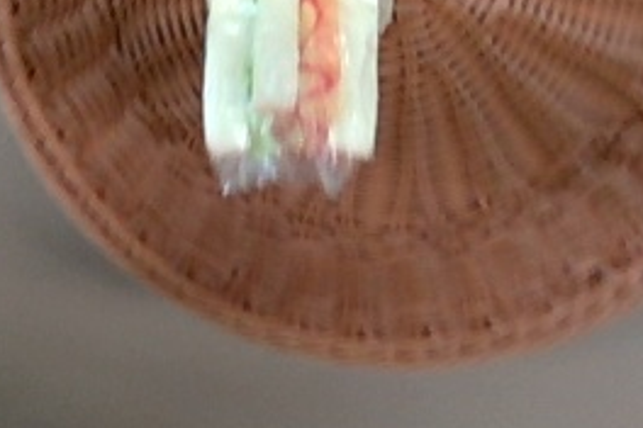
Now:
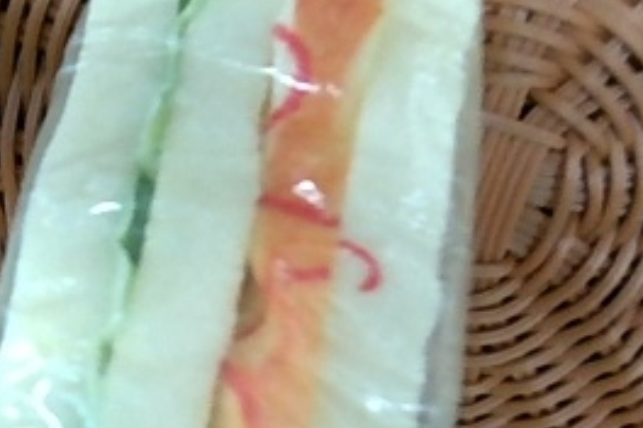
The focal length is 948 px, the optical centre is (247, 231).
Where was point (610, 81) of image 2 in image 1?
out of view
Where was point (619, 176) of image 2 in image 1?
out of view
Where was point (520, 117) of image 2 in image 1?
out of view
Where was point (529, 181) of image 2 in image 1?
out of view
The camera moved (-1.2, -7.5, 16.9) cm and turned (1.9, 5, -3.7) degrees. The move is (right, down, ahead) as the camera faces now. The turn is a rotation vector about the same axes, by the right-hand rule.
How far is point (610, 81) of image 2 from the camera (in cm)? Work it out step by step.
Match in image 1: out of view, so can't triangulate
Depth ≈ 17.8 cm
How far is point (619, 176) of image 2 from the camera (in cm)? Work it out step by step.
Match in image 1: out of view, so can't triangulate
Depth ≈ 18.1 cm
